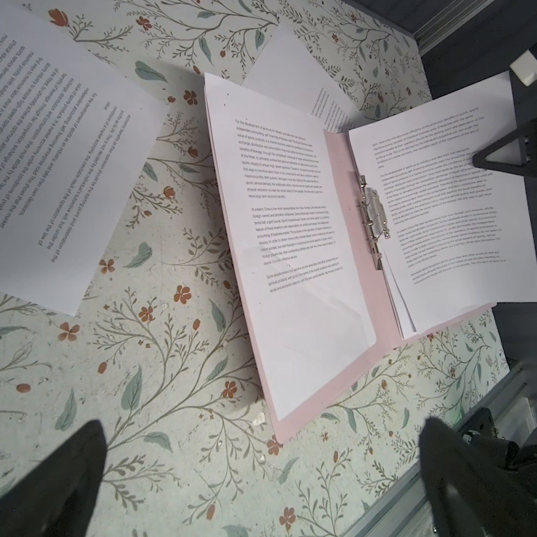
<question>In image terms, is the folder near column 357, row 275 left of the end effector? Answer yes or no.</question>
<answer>no</answer>
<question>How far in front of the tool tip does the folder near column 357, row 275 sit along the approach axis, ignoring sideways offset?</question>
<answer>roughly 31.5 cm</answer>
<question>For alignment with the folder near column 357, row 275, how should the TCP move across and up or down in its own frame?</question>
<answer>right 13.6 cm; down 13.1 cm</answer>
